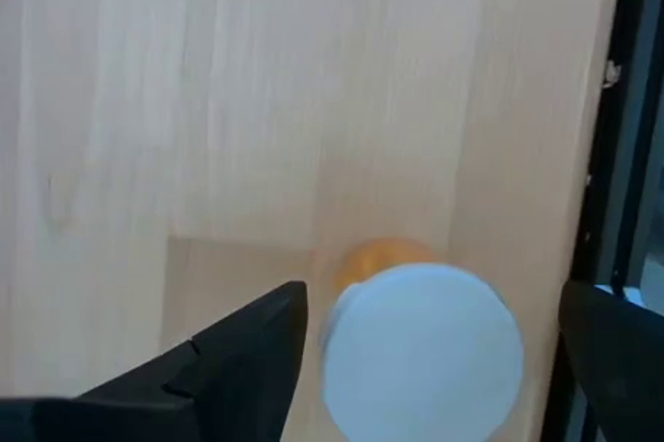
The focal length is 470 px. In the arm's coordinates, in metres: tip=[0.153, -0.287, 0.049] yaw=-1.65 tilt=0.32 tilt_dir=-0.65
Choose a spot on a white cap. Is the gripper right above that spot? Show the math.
White cap: pixel (421, 338)
Spot straight below the gripper: (431, 307)
Gap right in the image: about -0.005 m
Gap up in the image: about -0.003 m
Image right, in the arm's axes = (cos(yaw), sin(yaw)) = (cos(-1.65), sin(-1.65)) = (-0.079, -0.997)
Image up, in the arm's axes = (-sin(yaw), cos(yaw)) = (0.997, -0.079)
Move = gap right * image right + gap up * image up = -0.005 * (-0.079, -0.997) + (-0.003) * (0.997, -0.079) = (-0.003, 0.005) m
Target = tip + move = (0.153, -0.287) + (-0.003, 0.005) = (0.150, -0.282) m
Length of the move = sqrt((-0.003)^2 + 0.005^2) = 0.006 m
Lined up (within 0.02 m)? 0.006 < 0.02, so yes
